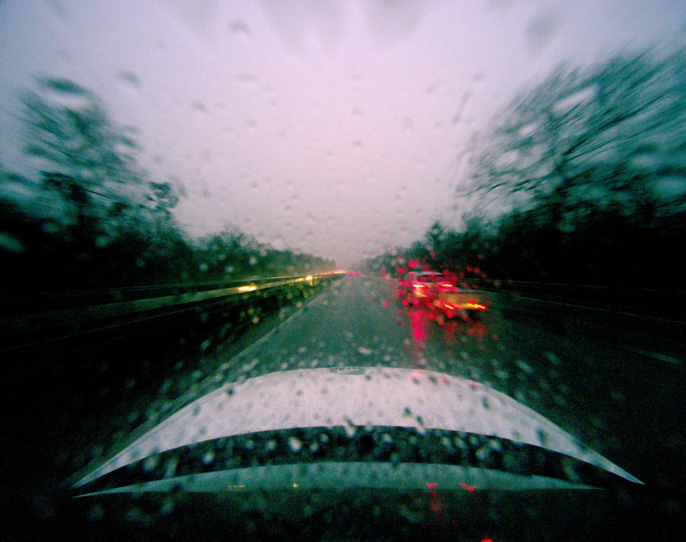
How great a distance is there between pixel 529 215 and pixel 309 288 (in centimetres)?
2482

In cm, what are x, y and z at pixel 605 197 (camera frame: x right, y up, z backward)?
(2134, 592, -2129)

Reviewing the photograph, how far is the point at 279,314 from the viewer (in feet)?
31.7

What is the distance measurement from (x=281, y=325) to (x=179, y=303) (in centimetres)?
271

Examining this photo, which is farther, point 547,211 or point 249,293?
point 547,211

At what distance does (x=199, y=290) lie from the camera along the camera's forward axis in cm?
667

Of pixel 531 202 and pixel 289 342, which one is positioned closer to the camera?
pixel 289 342

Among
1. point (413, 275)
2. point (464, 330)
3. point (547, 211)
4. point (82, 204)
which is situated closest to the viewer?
point (464, 330)

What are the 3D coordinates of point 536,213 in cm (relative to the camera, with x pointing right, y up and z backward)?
(2005, 590, -2732)

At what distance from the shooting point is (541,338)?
563 centimetres

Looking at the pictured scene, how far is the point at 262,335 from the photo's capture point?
631cm

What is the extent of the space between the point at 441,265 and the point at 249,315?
7.26m

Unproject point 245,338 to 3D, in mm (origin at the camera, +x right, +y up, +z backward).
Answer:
(-2414, -1593, -6050)

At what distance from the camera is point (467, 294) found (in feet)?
23.2

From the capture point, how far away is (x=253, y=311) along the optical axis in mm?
8915

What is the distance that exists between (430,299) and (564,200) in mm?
27522

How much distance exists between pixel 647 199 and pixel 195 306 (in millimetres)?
30766

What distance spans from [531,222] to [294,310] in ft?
95.0

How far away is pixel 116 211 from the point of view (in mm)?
31459

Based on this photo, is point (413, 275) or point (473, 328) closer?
point (473, 328)

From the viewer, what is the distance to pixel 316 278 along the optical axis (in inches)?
1224

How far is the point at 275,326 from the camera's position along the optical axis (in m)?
7.24

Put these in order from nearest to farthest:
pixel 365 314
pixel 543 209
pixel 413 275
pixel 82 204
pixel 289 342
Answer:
pixel 289 342, pixel 365 314, pixel 413 275, pixel 543 209, pixel 82 204
